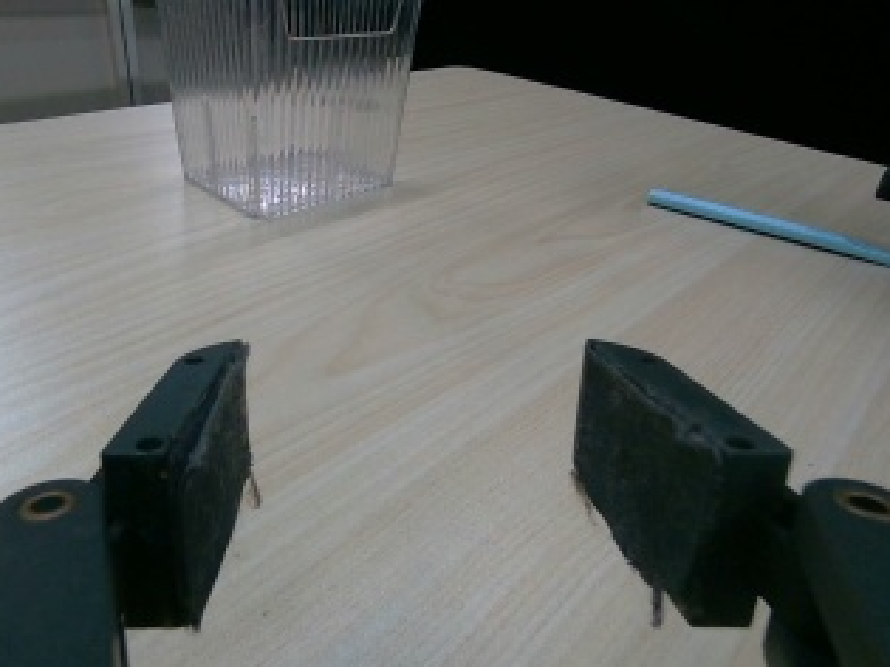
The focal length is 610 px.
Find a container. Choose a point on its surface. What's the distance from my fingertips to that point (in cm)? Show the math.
Where the fingertips would meet: pixel (420, 374), depth ≈ 11.2 cm
Container: pixel (289, 97), depth ≈ 27.9 cm
Ahead = object depth − fingertip depth = 27.9 − 11.2 = 16.7 cm
Right of the fingertips ≈ -4.4 cm
Down from the fingertips ≈ -11.6 cm
Distance = √(ahead² + right² + down²) = √(16.7² + (-4.4)² + (-11.6)²) = 20.8 cm
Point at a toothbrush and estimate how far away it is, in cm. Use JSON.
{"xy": [784, 224], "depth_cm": 33.5}
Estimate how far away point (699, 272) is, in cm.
29.4
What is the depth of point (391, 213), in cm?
32.5
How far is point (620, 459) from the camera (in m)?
0.087
